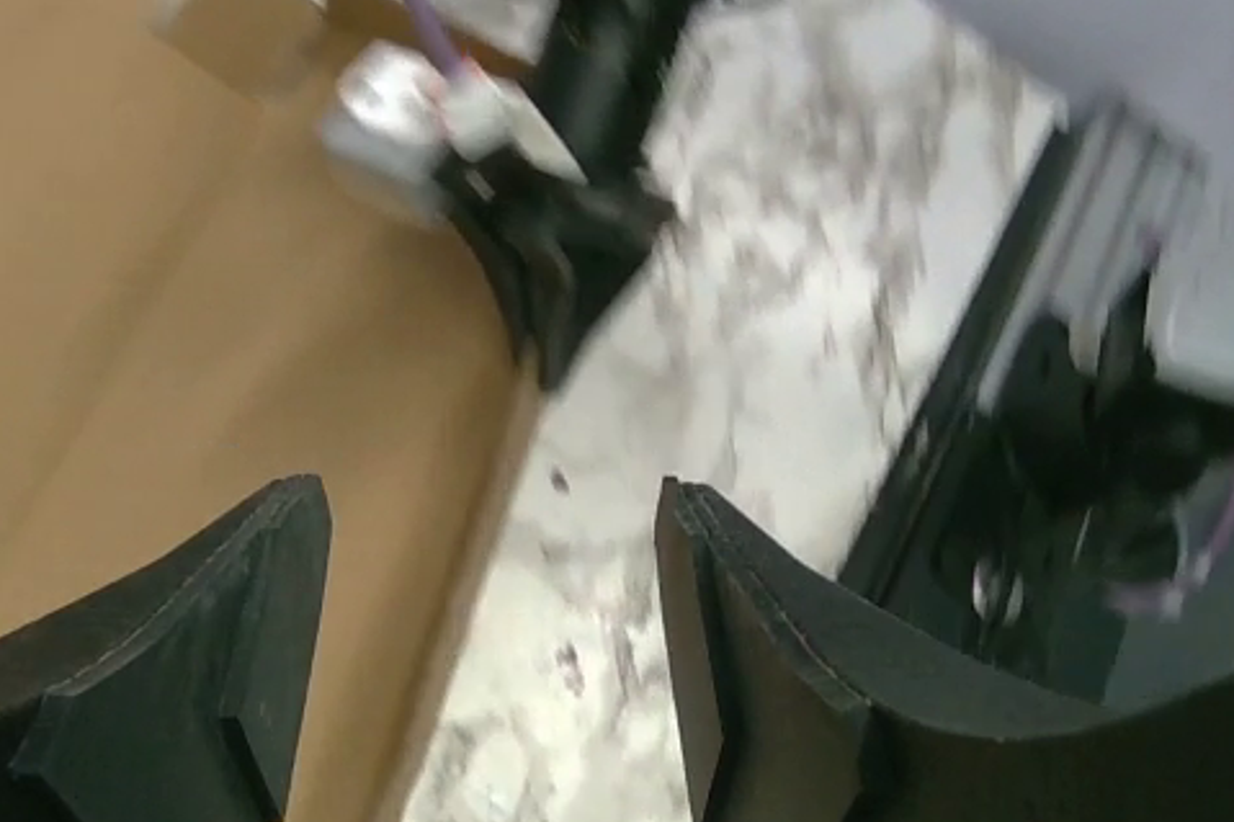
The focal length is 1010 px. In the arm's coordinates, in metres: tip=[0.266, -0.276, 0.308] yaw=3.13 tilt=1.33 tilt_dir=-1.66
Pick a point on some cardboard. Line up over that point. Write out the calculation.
Cardboard: at (50, 289)
Where the gripper would land: (298, 727)
Error right in the picture ≈ -0.122 m
Error up in the picture ≈ 0.171 m
Picture right, in the arm's axes = (cos(yaw), sin(yaw)) = (cos(3.13), sin(3.13)) = (-1.000, 0.012)
Picture up, in the arm's axes = (-sin(yaw), cos(yaw)) = (-0.012, -1.000)
Move = error right * picture right + error up * picture up = -0.122 * (-1.000, 0.012) + 0.171 * (-0.012, -1.000) = (0.120, -0.172) m
Goal = tip + move = (0.266, -0.276) + (0.120, -0.172) = (0.386, -0.448) m
Length of the move = sqrt(0.120^2 + (-0.172)^2) = 0.210 m
Lined up already (within 0.02 m)? 0.210 >= 0.02, so no
